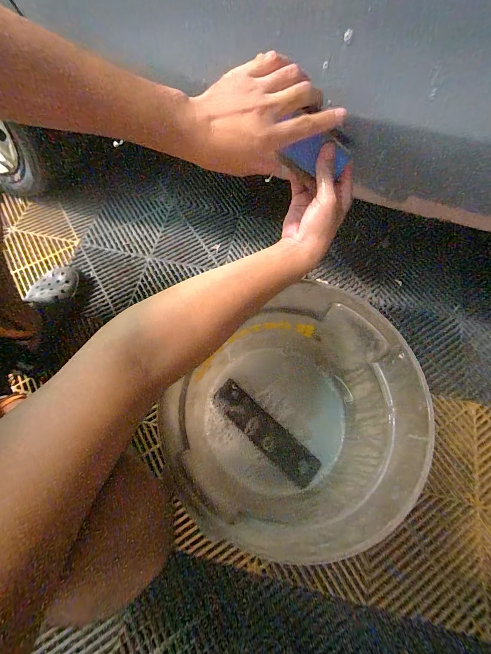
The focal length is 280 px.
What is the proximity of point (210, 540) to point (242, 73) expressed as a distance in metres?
0.48

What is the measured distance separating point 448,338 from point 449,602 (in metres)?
0.47

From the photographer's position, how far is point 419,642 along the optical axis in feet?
1.18

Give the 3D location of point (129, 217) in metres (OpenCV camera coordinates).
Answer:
(-0.326, -0.309, 0.797)

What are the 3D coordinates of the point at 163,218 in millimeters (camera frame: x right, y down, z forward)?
(-234, -307, 802)

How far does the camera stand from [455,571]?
452 millimetres

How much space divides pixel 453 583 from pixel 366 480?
27.5cm

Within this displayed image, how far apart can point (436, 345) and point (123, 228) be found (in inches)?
33.37

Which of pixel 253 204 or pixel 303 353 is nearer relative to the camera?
pixel 303 353

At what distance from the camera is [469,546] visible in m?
0.47

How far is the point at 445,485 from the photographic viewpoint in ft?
1.73

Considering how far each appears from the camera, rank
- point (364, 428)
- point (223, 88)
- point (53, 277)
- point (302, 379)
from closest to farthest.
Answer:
point (223, 88) → point (364, 428) → point (302, 379) → point (53, 277)

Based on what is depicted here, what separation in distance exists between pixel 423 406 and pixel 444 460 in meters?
0.34

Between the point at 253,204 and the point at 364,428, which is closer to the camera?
the point at 364,428

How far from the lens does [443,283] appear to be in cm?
68.5

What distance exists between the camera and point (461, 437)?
563 millimetres

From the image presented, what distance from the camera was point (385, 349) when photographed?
14.81 inches

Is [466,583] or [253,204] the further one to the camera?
[253,204]

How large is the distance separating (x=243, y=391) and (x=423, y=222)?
600 millimetres

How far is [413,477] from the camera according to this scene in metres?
0.29

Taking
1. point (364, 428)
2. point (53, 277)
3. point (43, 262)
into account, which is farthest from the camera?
point (43, 262)

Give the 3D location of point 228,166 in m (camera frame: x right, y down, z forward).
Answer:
(-0.020, -0.187, 0.329)

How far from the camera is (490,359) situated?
618 millimetres
